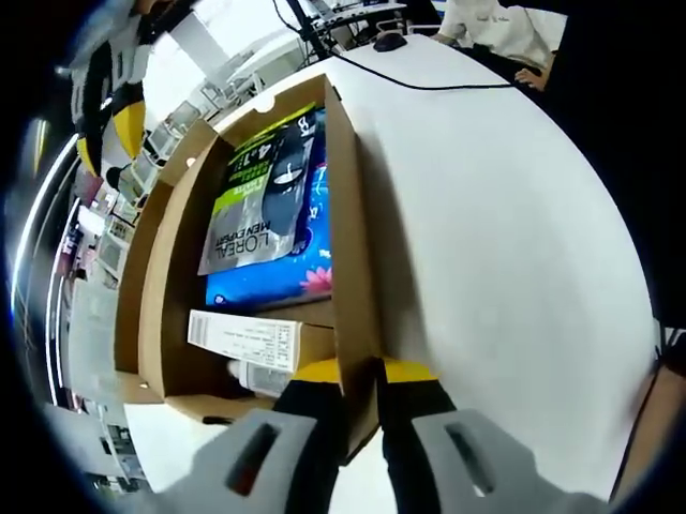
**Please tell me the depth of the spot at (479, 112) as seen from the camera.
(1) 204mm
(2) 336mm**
(1)

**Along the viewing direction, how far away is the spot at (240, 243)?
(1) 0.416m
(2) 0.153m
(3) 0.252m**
(2)

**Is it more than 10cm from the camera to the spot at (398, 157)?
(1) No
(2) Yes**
(2)

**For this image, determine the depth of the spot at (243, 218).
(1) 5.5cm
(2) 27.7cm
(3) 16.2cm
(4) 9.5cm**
(3)

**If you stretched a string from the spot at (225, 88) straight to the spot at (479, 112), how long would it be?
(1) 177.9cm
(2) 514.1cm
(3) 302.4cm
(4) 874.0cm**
(3)

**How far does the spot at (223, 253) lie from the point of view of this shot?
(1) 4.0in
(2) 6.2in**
(2)

